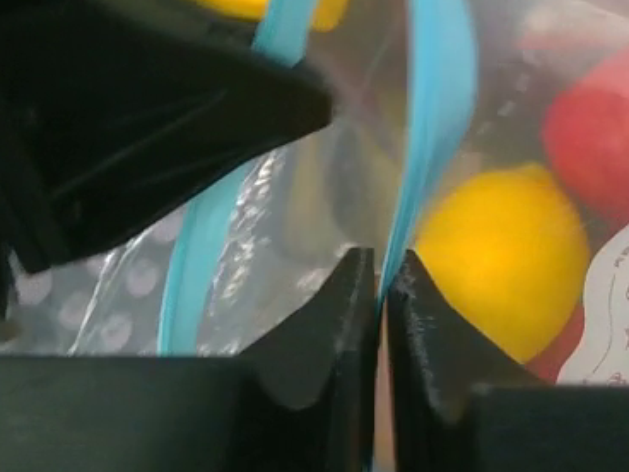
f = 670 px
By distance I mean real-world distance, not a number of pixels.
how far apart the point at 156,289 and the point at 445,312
Approximately 38.9 centimetres.

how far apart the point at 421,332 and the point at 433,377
Approximately 1.7 centimetres.

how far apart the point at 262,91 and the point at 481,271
Approximately 12.0 centimetres.

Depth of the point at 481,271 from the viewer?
Approximately 24.4 centimetres.

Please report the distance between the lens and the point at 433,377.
Approximately 8.0 centimetres.

